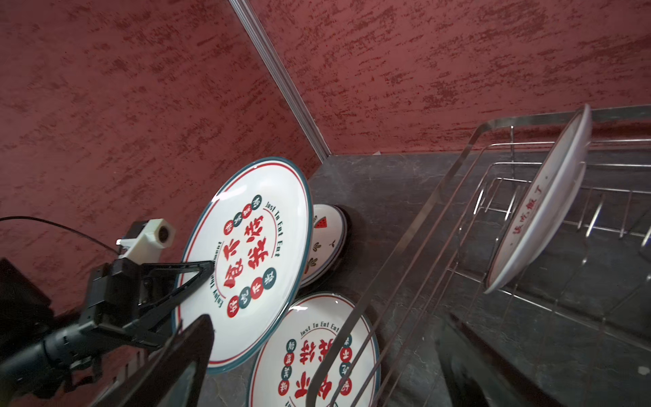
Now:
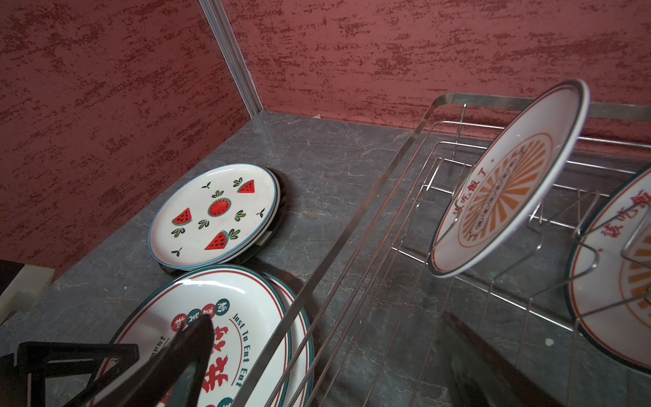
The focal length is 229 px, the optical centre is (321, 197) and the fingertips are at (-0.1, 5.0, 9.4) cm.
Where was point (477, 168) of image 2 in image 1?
[533, 185]
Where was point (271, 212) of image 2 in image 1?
[340, 243]
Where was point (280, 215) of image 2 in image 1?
[348, 244]
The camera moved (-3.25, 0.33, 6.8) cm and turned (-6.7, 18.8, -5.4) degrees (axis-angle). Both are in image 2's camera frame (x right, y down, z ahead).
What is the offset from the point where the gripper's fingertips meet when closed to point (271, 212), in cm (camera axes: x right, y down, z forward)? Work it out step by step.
Match in image 1: (340, 243)
Lens distortion: small
With the camera's turn undone = (340, 243) rotated by (6.7, -18.8, 5.4) degrees = (261, 214)
Disparity in x = 261 - 271 = -10 px
Pixels from centre = 261 - 321 = -60 px
Depth = (focal length * move right - pixels from centre * move ahead) / disparity = (229 * (-3.25) - (-60) * 6.8) / (-10) = (-744.25 - (-408)) / (-10) = -336.25 / (-10) = 33.6 cm
Right of the camera ~ -7.4 cm
Down from the camera ~ 2.0 cm
From the fingertips = (right, down, depth) - fingertips = (-7.4, 2.0, 33.6) - (-0.1, 5.0, 9.4) = (-7.3, -3.0, 24.2) cm
Is that point where the fingertips would close? no
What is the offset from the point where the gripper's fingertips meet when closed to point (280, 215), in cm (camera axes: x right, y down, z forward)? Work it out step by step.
Match in image 1: (348, 244)
Lens distortion: small
With the camera's turn undone = (348, 244) rotated by (6.7, -18.8, 5.4) degrees = (269, 216)
Disparity in x = 269 - 280 = -11 px
Pixels from centre = 269 - 321 = -52 px
Depth = (focal length * move right - pixels from centre * move ahead) / disparity = (229 * (-3.25) - (-52) * 6.8) / (-11) = (-744.25 - (-353.6)) / (-11) = -390.65 / (-11) = 35.5 cm
Right of the camera ~ -6.3 cm
Down from the camera ~ 2.5 cm
From the fingertips = (right, down, depth) - fingertips = (-6.3, 2.5, 35.5) - (-0.1, 5.0, 9.4) = (-6.2, -2.5, 26.1) cm
Is that point where the fingertips would close? no
